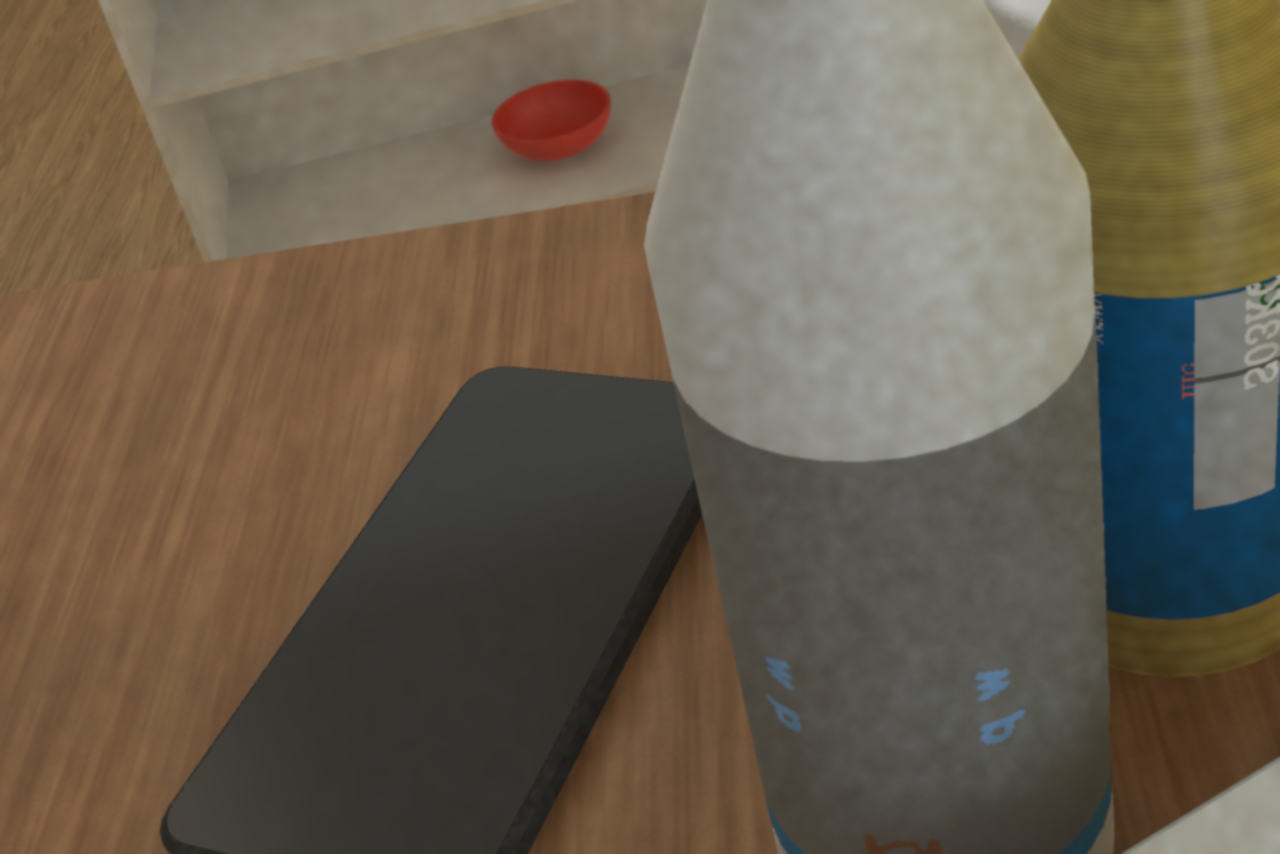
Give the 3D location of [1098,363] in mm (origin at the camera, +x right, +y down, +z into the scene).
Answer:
(74, -10, 291)

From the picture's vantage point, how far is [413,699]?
35.1 centimetres

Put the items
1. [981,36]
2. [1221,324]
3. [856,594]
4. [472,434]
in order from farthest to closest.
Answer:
[472,434] → [1221,324] → [856,594] → [981,36]

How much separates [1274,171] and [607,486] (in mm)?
166

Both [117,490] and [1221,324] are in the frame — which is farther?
[117,490]

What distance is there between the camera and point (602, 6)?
4.963 feet

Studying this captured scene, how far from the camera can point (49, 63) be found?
2.256 meters

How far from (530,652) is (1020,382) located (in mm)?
157

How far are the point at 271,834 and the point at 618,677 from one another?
0.072 m

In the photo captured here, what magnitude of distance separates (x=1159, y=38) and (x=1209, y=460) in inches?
2.86

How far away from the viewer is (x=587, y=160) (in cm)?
146.4

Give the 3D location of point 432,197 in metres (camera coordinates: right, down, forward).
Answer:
(-0.168, -0.186, 1.464)

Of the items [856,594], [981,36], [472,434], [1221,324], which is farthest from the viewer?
[472,434]

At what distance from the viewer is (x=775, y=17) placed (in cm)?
20.5

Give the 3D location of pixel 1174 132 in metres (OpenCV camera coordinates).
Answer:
(0.079, -0.043, 0.267)

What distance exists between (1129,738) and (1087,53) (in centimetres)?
12.4

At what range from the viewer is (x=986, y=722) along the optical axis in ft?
0.836

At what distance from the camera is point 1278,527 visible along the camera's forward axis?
1.020ft

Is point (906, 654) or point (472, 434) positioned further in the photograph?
point (472, 434)

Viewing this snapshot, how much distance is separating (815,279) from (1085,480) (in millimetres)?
56

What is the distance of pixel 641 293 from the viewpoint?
459 mm

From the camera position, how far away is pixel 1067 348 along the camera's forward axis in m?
0.226
